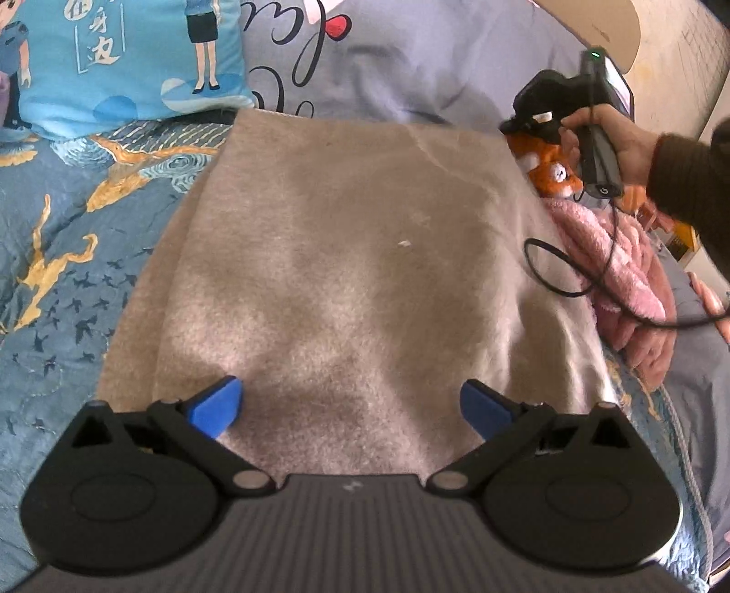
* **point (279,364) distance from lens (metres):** 0.156
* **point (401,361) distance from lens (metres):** 0.180
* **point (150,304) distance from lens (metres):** 0.153
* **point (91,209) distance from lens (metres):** 0.242
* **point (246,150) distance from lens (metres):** 0.282
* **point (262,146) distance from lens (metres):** 0.297
